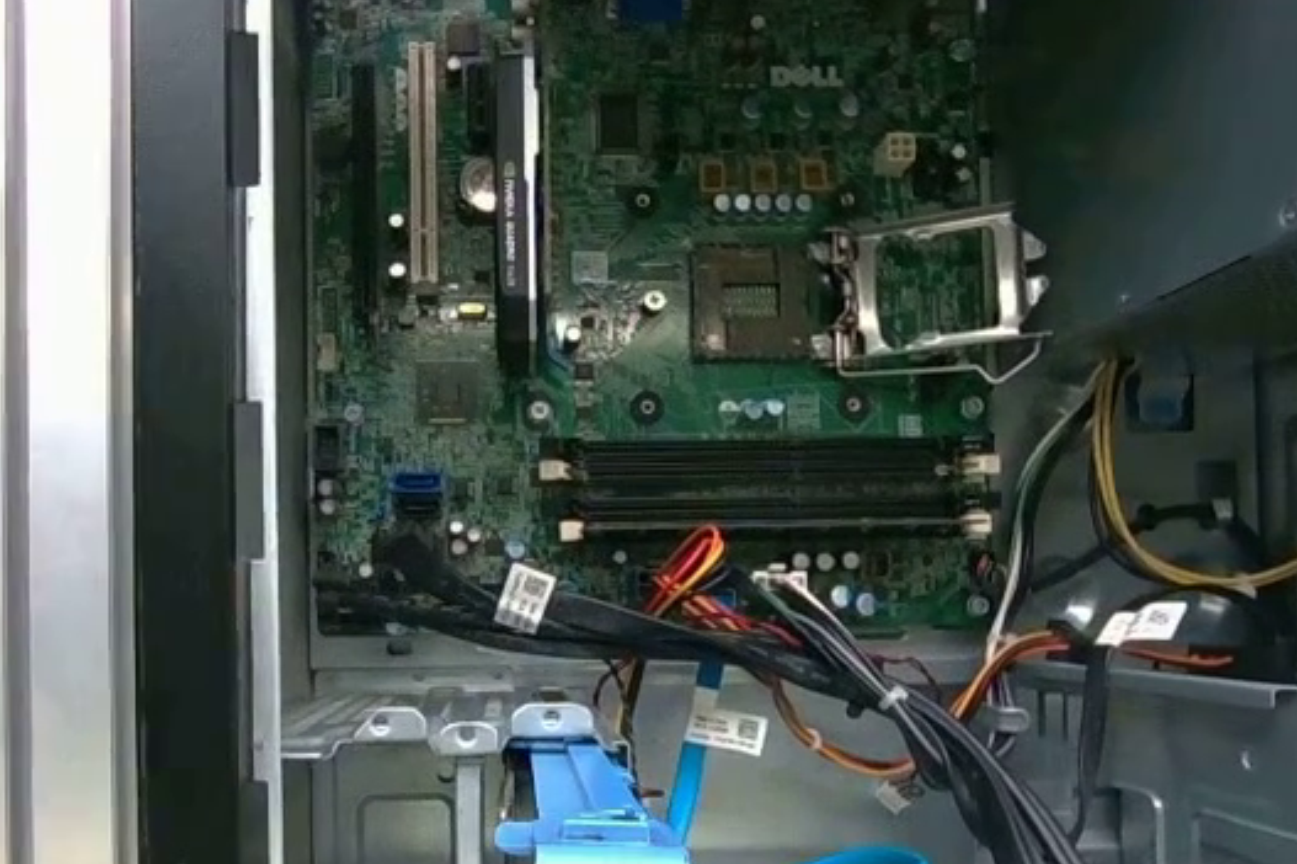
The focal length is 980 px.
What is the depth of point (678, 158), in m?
0.353
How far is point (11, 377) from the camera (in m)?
0.366
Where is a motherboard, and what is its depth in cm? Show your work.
Location: (663, 244)
Endpoints: (313, 306), (1029, 306)
Apparent span = 1029 - 313 = 716 px
Actual span ≈ 24.7 cm
Depth = focal length · actual span / apparent span = 980 · 24.7 / 716 = 33.8 cm
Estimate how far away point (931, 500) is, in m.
0.342
